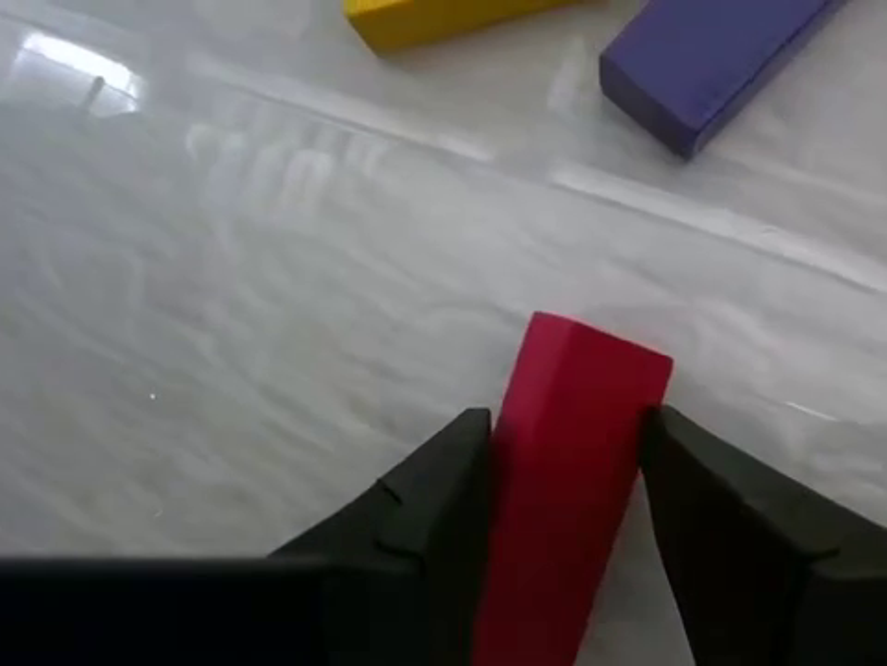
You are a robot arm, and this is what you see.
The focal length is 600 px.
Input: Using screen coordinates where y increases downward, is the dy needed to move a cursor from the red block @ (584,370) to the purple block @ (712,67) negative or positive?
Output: negative
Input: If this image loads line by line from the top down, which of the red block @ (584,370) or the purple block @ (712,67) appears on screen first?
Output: the purple block
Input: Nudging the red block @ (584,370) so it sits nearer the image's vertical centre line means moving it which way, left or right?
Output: left
